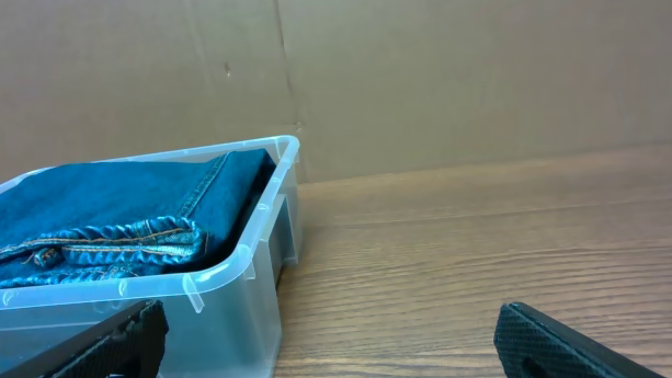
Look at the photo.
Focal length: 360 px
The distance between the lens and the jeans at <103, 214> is 0.315 m.
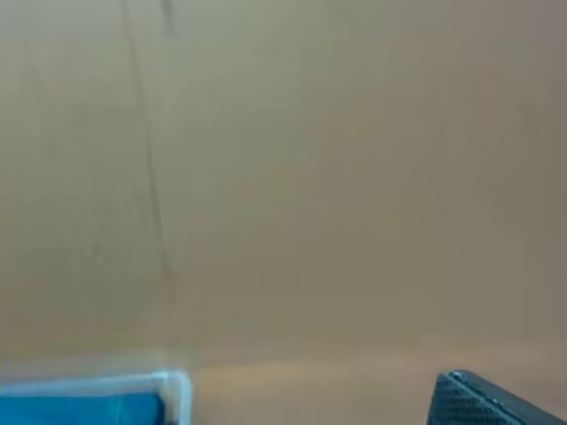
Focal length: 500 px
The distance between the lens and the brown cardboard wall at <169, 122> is 0.640 m.
